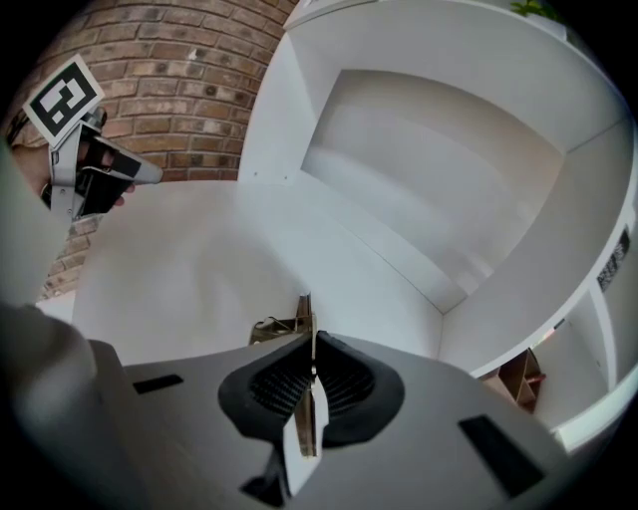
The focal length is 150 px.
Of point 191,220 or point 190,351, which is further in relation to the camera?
point 191,220

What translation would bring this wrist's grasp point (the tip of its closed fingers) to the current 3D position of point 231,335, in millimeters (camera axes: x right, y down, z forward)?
(-82, 27, 26)

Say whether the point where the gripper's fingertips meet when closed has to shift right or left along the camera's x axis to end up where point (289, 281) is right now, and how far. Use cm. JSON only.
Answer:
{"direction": "left", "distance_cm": 3.5}

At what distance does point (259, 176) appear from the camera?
1.521 feet

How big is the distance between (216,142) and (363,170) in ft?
1.708

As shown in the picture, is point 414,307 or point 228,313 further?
point 414,307

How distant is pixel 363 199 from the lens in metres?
0.497

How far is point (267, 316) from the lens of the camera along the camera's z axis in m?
0.164

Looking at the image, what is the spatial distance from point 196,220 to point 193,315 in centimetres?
19.0

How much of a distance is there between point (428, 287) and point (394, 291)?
11.5cm

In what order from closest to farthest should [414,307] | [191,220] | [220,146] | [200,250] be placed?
[200,250]
[191,220]
[414,307]
[220,146]

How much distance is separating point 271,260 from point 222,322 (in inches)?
4.65

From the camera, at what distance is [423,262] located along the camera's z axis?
325 millimetres

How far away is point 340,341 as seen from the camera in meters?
0.091

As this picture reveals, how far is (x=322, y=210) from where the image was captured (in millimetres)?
484

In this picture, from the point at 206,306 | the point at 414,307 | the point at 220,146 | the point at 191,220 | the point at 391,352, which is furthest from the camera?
the point at 220,146

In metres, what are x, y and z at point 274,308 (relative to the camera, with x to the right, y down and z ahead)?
(-0.054, 0.062, 0.175)

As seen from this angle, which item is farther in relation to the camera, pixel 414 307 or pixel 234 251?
pixel 414 307

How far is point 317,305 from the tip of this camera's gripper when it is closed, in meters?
0.098

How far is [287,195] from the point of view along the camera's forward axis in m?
0.477

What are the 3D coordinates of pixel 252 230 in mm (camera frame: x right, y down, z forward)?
(-126, -51, 272)

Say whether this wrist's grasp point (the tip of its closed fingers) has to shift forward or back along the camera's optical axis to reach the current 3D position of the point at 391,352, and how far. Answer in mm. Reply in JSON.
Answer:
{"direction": "back", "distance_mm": 35}

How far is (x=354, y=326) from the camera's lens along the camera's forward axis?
0.199 m

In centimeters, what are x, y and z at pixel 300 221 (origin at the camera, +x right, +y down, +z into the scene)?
(-4.5, -8.9, 36.8)

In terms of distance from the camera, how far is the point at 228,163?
0.467 metres

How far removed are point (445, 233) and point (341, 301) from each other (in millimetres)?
370

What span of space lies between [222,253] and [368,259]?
0.304 m
